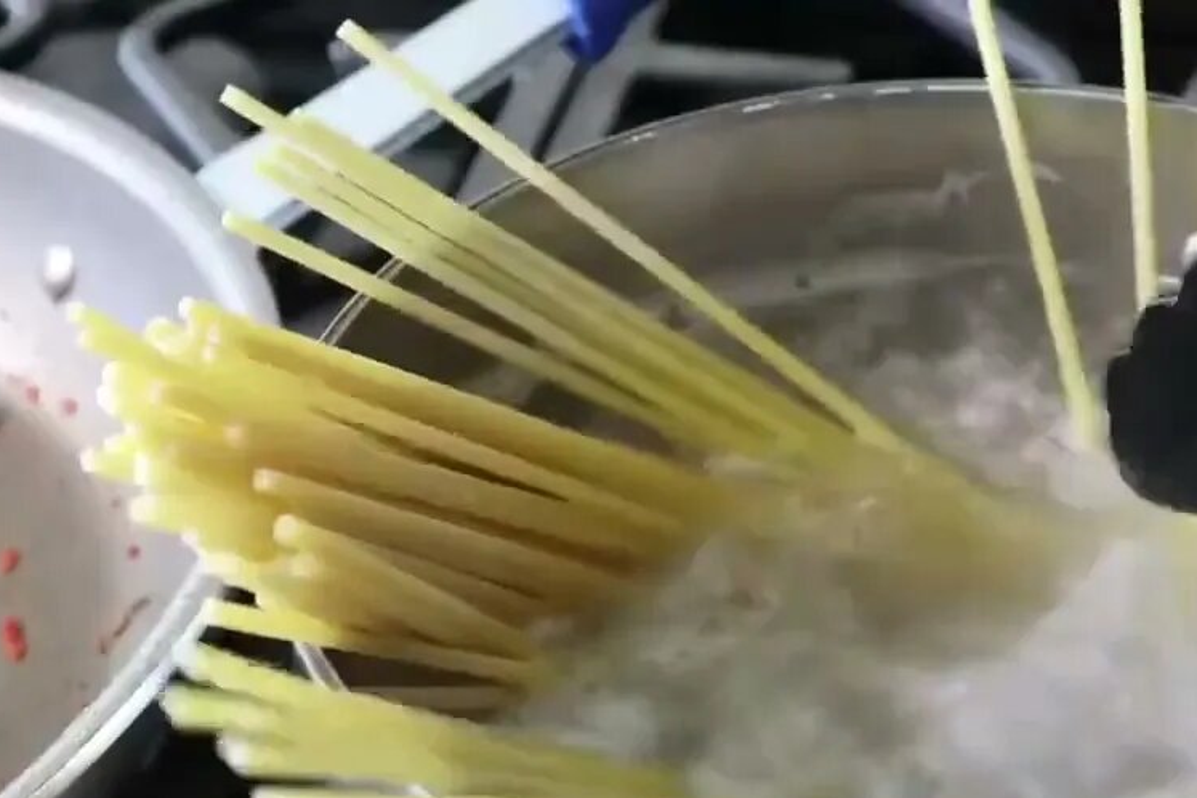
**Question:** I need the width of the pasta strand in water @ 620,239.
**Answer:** 0.3 centimeters

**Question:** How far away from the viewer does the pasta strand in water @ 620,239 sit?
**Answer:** 53.4 centimeters

